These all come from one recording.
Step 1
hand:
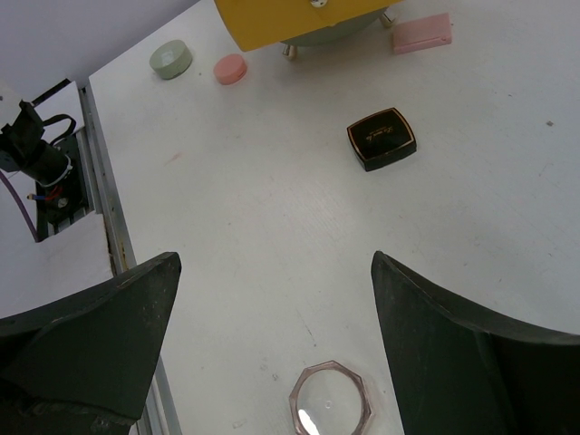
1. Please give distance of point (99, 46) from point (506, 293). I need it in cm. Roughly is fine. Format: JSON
{"estimate_cm": 89}
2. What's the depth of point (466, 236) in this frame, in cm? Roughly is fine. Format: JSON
{"estimate_cm": 34}
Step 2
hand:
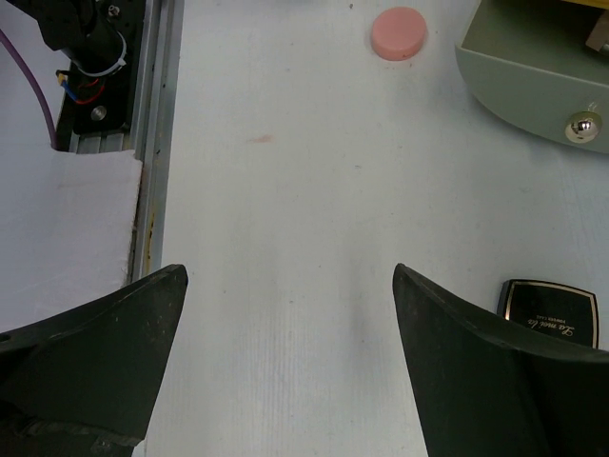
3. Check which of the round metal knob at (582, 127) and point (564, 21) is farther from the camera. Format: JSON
{"estimate": "point (564, 21)"}
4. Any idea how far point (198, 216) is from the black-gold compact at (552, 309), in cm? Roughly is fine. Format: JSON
{"estimate_cm": 32}
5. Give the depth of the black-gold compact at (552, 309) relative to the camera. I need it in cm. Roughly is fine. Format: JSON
{"estimate_cm": 28}
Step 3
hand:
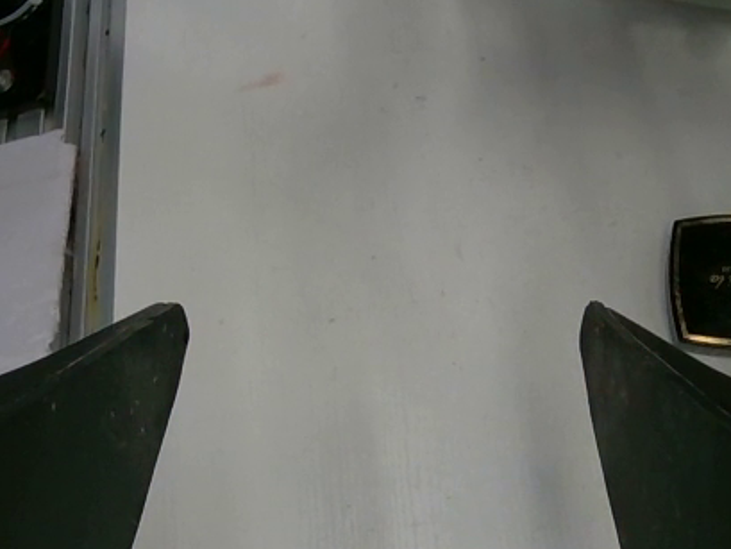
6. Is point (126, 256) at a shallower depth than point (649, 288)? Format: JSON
{"estimate": false}
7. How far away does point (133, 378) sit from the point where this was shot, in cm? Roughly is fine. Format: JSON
{"estimate_cm": 13}
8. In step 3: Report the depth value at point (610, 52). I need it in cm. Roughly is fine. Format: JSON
{"estimate_cm": 39}
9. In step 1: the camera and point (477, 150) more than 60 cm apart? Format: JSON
{"estimate": false}
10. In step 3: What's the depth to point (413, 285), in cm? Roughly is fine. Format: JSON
{"estimate_cm": 38}
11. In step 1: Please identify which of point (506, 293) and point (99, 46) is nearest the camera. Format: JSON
{"estimate": "point (506, 293)"}
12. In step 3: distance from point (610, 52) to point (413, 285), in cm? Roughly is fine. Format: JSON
{"estimate_cm": 18}
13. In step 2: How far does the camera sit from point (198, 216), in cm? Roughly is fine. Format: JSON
{"estimate_cm": 38}
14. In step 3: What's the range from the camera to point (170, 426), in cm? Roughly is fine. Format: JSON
{"estimate_cm": 39}
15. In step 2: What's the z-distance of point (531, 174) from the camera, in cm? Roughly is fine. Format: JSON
{"estimate_cm": 33}
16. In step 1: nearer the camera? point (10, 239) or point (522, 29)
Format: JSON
{"estimate": "point (522, 29)"}
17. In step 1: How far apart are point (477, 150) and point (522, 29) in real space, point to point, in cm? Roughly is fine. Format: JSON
{"estimate_cm": 19}
